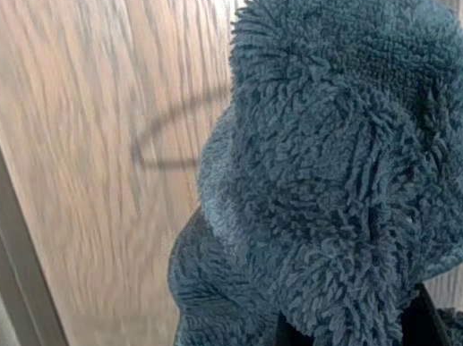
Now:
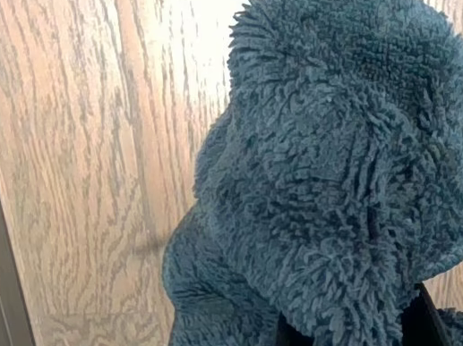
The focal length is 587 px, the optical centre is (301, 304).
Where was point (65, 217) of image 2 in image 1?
[87, 219]
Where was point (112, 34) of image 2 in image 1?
[122, 28]
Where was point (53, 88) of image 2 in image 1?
[63, 88]
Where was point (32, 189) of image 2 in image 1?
[51, 193]
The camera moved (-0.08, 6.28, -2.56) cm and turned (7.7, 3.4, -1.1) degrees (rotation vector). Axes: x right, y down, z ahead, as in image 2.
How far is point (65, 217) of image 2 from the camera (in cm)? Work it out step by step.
Same point in image 1: (87, 219)
Lens distortion: small
With the camera's turn undone = (87, 219) rotated by (-7.7, -3.4, 1.1) degrees = (50, 293)
Parallax in y = 293 - 217 = 76 px
Pixels from centre = 293 - 304 = -11 px
Depth = (focal length × move down - pixels from centre × move ahead) / parallax = (587 × 6.28 - (-11) × (-2.56)) / 76 = (3686.36 - 28.16) / 76 = 3658.2 / 76 = 48.1 cm
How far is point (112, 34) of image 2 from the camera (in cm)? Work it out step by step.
Same point in image 1: (122, 28)
Lens distortion: small
With the camera's turn undone = (122, 28) rotated by (-7.7, -3.4, 1.1) degrees = (98, 111)
Parallax in y = 111 - 34 = 77 px
Pixels from centre = 111 - 304 = -193 px
Depth = (focal length × move down - pixels from centre × move ahead) / parallax = (587 × 6.28 - (-193) × (-2.56)) / 77 = (3686.36 - 494.08) / 77 = 3192.28 / 77 = 41.5 cm
